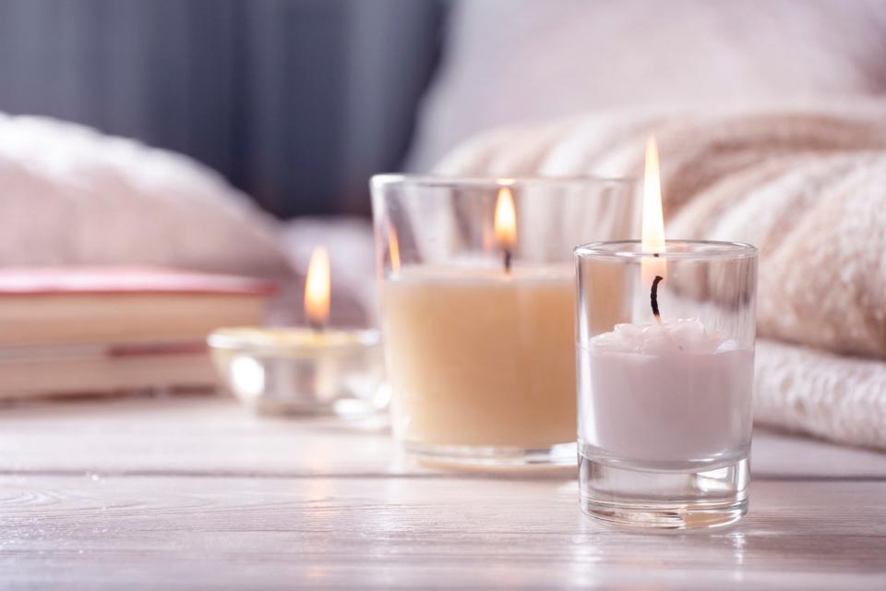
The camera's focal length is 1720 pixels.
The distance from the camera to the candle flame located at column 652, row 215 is 48.8 cm.
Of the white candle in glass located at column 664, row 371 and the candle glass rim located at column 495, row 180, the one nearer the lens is the white candle in glass.
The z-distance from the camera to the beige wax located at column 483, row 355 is 54.8 cm.
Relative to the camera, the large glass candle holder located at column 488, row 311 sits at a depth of 54.6 cm.
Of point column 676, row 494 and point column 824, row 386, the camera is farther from point column 824, row 386.
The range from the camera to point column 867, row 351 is 57.1 cm.
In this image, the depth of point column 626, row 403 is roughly 47.3 cm.
